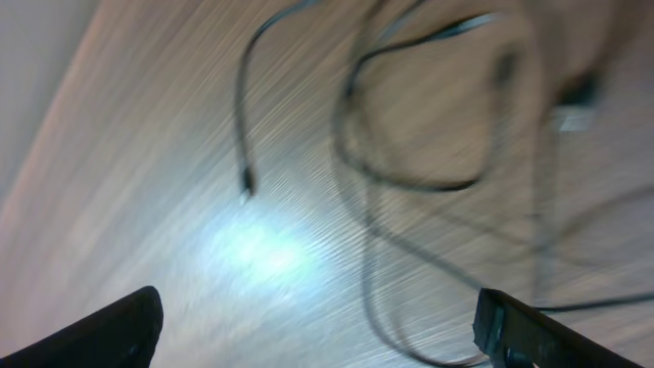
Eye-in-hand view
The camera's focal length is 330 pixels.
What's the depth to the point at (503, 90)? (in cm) 21.0
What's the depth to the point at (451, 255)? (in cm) 23.7
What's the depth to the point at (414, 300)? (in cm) 25.3
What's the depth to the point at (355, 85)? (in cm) 25.3
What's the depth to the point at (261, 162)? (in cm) 29.9
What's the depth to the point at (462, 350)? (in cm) 24.2
